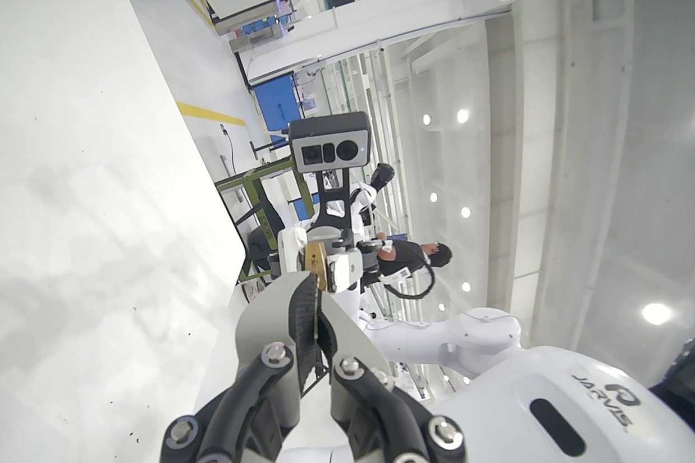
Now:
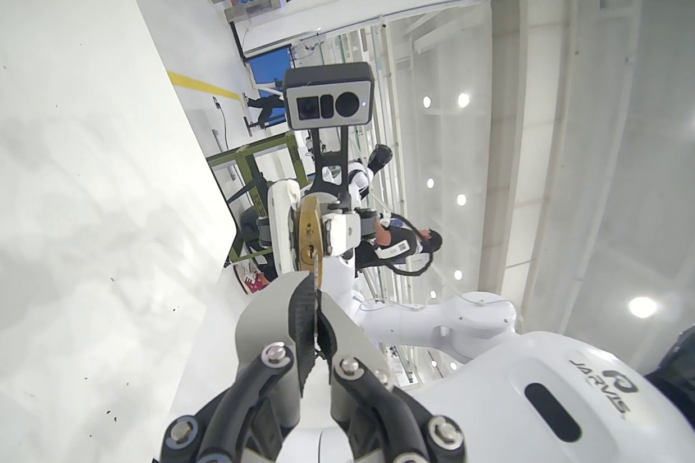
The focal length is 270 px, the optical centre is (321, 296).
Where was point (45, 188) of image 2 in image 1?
[74, 230]
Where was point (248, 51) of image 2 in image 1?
[253, 79]
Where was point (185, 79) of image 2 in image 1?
[193, 109]
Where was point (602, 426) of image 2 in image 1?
[605, 440]
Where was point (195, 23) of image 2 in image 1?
[201, 55]
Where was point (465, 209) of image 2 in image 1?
[470, 221]
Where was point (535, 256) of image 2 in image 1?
[544, 266]
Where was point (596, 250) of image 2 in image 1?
[605, 257]
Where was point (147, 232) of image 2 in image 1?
[164, 263]
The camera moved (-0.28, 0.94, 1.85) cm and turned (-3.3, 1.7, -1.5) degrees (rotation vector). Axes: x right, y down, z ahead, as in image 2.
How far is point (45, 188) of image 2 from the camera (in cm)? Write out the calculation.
Same point in image 1: (74, 230)
Lens distortion: too large to triangulate
Estimated depth ≈ 20.7 cm
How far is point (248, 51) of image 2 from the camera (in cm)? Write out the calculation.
Same point in image 1: (253, 79)
Lens distortion: too large to triangulate
Estimated depth ≈ 441.1 cm
